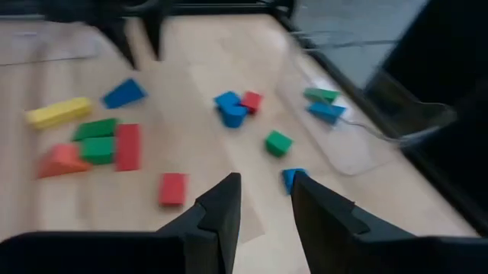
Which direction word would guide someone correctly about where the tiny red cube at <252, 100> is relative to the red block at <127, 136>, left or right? Right.
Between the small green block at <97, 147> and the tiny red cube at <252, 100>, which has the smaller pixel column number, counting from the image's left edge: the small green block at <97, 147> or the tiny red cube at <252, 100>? The small green block.
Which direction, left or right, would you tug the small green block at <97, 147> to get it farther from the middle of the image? Left.
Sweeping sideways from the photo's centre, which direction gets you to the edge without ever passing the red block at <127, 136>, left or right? Right.
